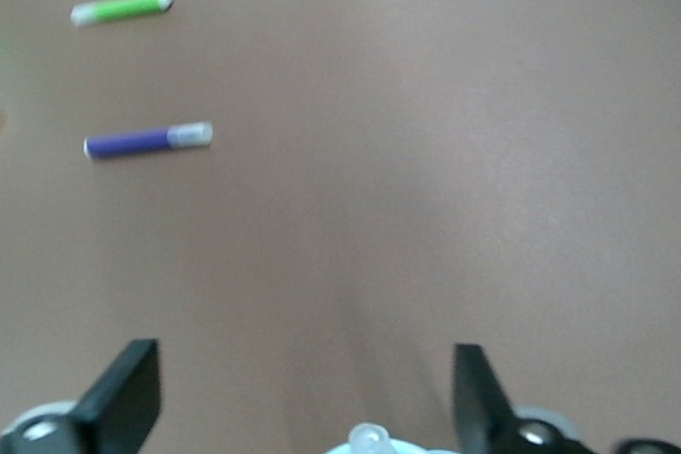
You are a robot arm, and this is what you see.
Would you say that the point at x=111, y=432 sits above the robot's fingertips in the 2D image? no
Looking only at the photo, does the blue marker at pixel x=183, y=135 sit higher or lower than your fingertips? higher
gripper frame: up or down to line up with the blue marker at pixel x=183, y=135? up
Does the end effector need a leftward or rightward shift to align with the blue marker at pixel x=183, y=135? left
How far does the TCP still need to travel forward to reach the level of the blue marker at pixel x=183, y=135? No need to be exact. around 30 cm
